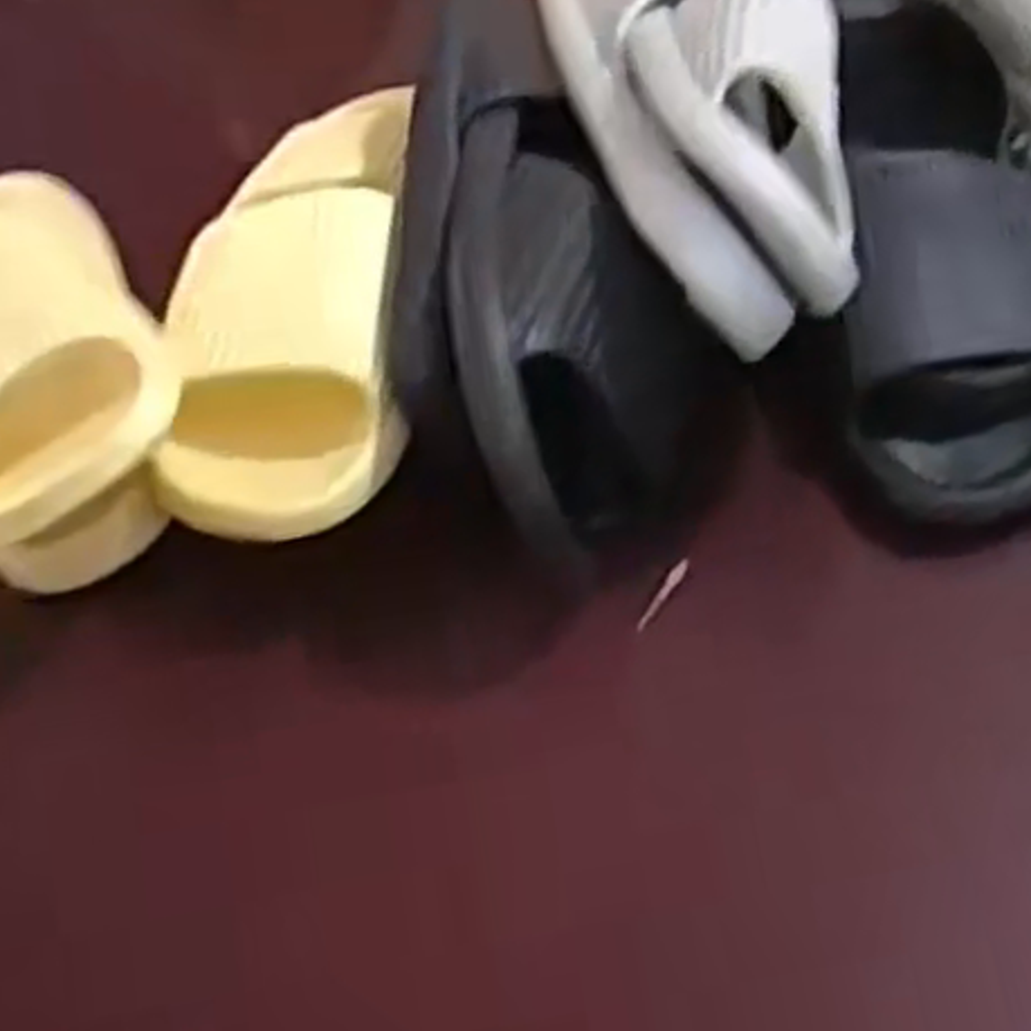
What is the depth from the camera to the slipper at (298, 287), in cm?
60.0
